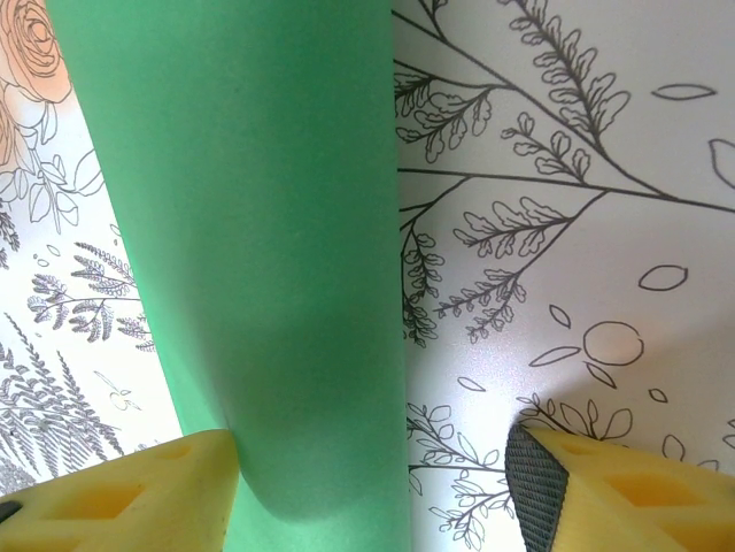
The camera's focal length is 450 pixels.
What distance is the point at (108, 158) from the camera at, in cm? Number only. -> 8.6
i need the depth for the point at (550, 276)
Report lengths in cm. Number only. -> 7.5
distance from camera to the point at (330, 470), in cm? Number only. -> 8.9
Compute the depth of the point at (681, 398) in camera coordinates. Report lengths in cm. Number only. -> 7.4
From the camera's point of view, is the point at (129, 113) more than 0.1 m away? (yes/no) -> No.
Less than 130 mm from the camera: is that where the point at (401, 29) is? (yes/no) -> Yes.
